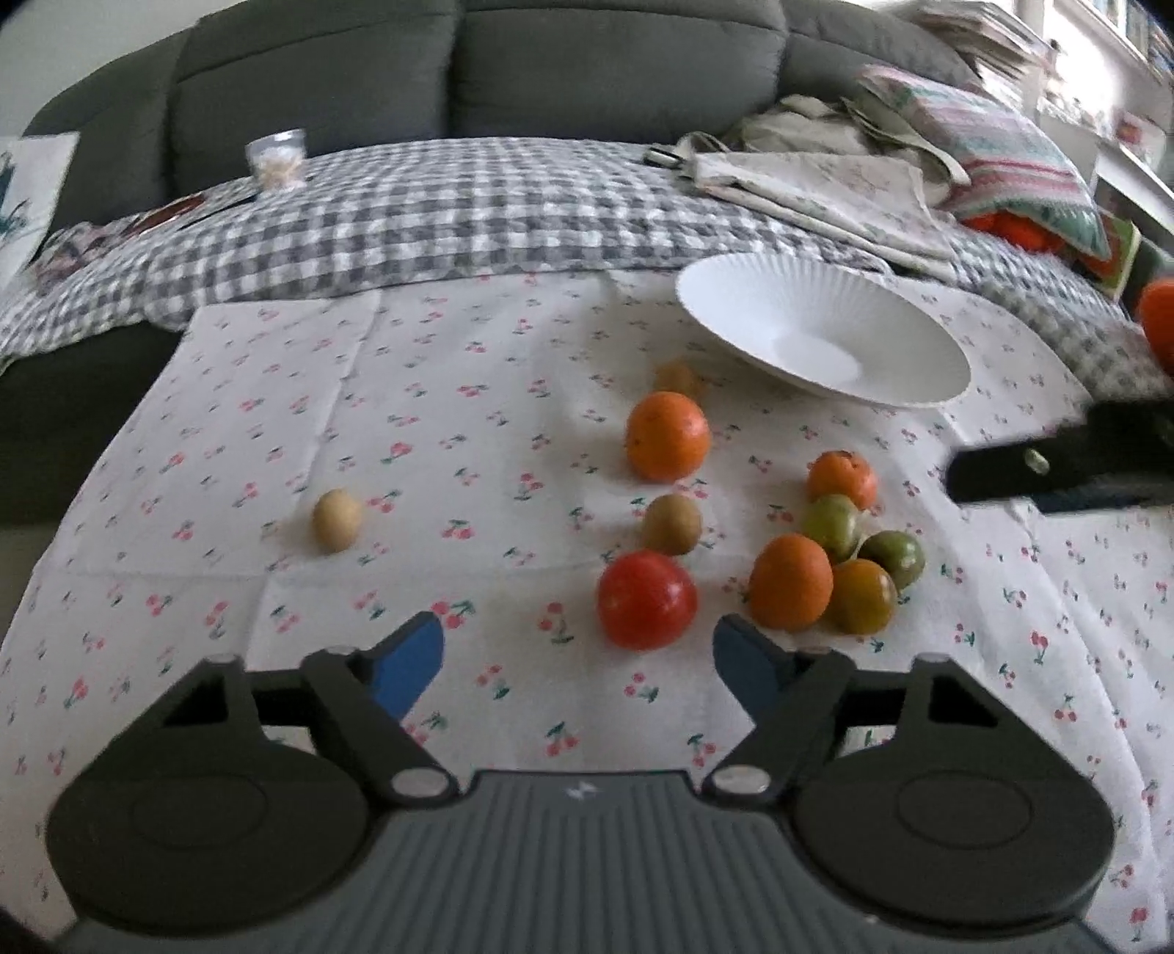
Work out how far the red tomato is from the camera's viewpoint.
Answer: approx. 18.5cm
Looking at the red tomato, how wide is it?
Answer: approx. 3.6cm
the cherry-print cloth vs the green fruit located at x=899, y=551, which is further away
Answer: the cherry-print cloth
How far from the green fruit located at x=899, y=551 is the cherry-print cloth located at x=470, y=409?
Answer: approx. 23.8cm
